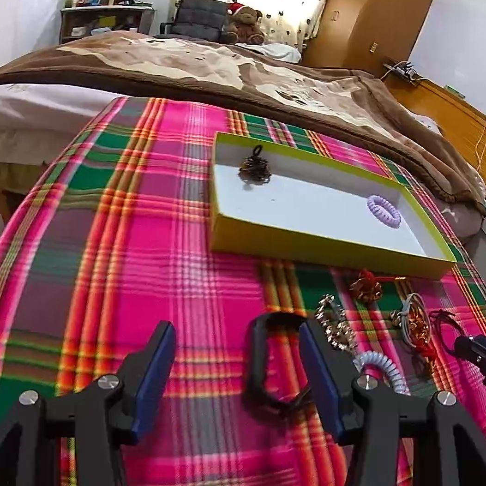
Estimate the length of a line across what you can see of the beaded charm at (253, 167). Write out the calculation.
True size ≈ 3.4 cm
Edges: (238, 173), (268, 162)
Size in pixels = √((268 − 238)² + (173 − 162)²) = 32 px
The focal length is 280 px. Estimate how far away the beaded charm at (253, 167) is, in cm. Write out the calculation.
Distance from the camera = focal length × true size / size in pixels = 280 × 3.4 / 32 = 29.8 cm
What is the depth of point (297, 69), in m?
1.559
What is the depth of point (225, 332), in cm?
17.0
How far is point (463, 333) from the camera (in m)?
0.227
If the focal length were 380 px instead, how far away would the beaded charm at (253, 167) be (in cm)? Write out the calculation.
Distance from the camera = focal length × true size / size in pixels = 380 × 3.4 / 32 = 40.4 cm
